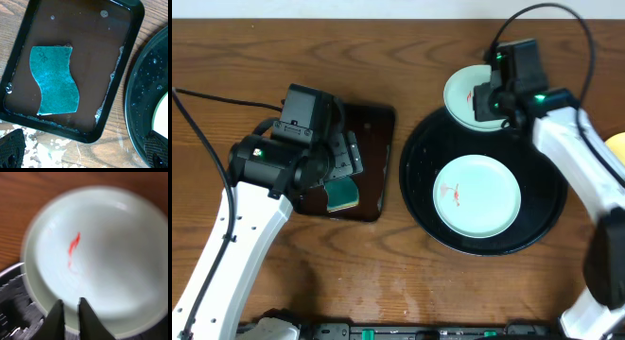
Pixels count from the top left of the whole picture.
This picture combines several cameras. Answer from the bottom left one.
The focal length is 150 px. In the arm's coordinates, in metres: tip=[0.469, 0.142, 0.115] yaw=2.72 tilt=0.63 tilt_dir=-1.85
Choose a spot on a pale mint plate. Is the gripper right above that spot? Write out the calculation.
Pale mint plate: at (106, 261)
Going straight down, the gripper lands at: (76, 297)
Gap right in the picture ≈ 0.040 m
Gap up in the picture ≈ 0.048 m
Picture right, in the arm's axes = (cos(yaw), sin(yaw)) = (cos(2.72), sin(2.72)) = (-0.912, 0.409)
Picture up, in the arm's axes = (-sin(yaw), cos(yaw)) = (-0.409, -0.912)
Move = gap right · picture right + gap up · picture up = 0.040 · (-0.912, 0.409) + 0.048 · (-0.409, -0.912) = (-0.056, -0.027) m
Target = tip + move = (0.469, 0.142) + (-0.056, -0.027) = (0.413, 0.115) m
Distance to move = √((-0.056)² + (-0.027)²) = 0.062 m
Lined up (within 0.02 m)? 0.062 ≥ 0.02, so no
